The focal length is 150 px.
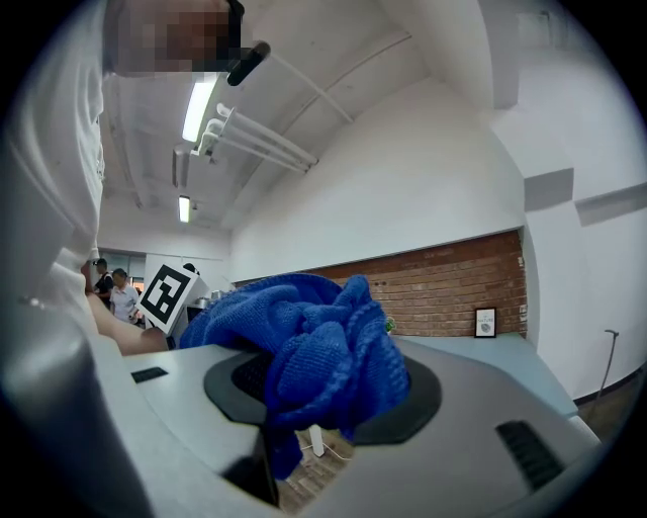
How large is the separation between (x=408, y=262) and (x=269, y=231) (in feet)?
7.214

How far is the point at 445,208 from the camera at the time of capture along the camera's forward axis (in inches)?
32.91

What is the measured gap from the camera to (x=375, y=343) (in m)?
0.070

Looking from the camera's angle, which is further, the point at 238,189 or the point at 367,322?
the point at 238,189

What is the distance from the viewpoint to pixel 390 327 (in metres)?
1.032

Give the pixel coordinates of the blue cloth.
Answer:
[324, 339]

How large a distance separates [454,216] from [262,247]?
8.911 ft

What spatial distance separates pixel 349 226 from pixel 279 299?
1360 millimetres

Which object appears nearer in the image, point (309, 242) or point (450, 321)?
point (450, 321)

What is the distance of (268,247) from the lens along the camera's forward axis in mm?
2500

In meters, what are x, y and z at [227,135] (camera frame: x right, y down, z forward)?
(-1.053, -1.352, 1.254)

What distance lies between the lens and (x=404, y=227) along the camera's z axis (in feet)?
3.391

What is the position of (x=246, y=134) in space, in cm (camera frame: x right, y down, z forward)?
(-81.9, -131.2, 126.1)

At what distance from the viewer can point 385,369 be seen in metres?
0.059

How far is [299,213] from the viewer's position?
1.954 meters

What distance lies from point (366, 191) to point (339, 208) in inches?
12.80

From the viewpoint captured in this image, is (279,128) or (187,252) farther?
(187,252)

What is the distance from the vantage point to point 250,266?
3048 mm
